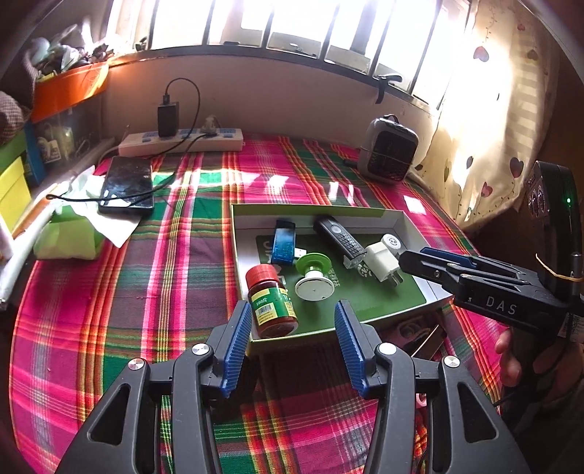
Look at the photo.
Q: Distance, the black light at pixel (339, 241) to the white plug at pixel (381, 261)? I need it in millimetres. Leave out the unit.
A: 53
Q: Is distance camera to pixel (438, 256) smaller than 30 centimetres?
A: Yes.
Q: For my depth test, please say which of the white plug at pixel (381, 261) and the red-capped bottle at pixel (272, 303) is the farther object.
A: white plug
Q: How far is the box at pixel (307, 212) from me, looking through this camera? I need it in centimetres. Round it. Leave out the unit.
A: 26
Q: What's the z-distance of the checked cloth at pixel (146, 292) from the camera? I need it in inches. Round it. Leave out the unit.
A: 7
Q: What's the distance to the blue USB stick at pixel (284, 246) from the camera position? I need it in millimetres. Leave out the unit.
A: 225
